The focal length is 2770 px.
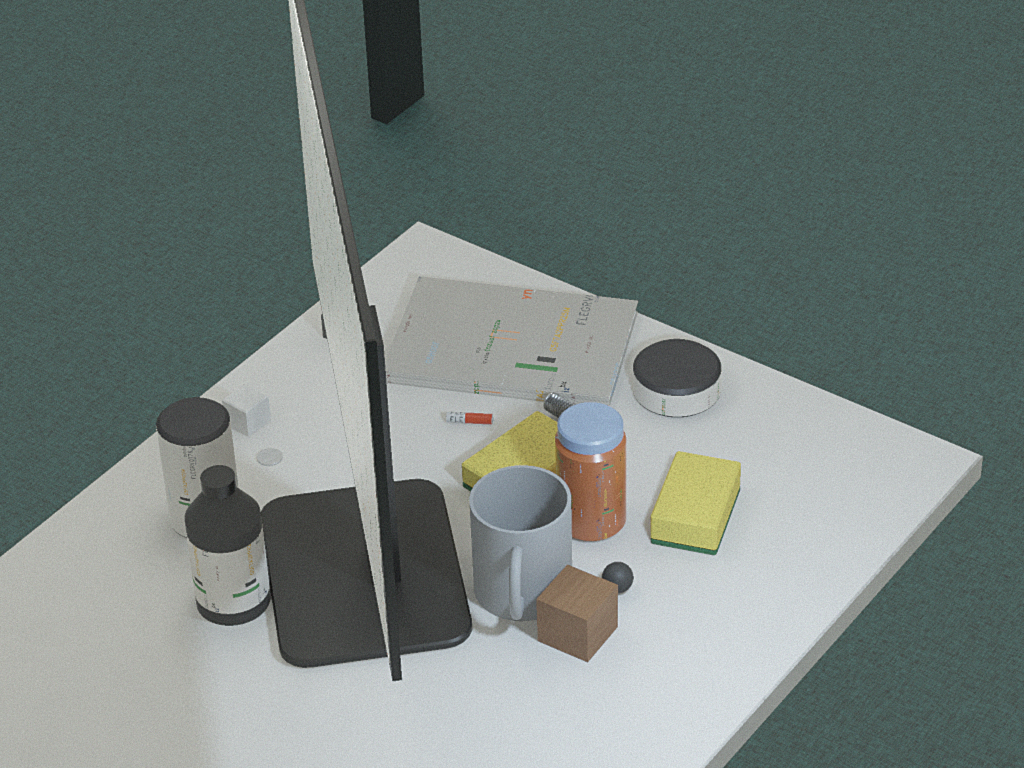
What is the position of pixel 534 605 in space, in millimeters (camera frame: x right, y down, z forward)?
(20, 194, 2418)

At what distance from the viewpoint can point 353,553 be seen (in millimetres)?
2488

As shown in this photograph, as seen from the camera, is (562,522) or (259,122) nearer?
(562,522)

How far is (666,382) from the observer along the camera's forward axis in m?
2.623

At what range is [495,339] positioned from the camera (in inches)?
106.81

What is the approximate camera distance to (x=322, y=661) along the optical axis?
2387mm

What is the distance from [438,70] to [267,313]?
69.0 cm

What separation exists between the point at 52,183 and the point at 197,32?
1.561ft

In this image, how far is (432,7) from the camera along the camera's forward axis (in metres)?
4.744

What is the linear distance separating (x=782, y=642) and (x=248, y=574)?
0.467m

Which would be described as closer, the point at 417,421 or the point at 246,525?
the point at 246,525

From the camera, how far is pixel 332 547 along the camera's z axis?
249.5 centimetres

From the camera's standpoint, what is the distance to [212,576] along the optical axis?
94.46 inches

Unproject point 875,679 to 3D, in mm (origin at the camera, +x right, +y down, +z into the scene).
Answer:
(457, 372, 3480)

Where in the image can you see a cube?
[577,613]

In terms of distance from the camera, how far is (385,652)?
2.393 meters

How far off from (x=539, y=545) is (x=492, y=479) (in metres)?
0.085

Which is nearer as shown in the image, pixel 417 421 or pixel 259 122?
pixel 417 421
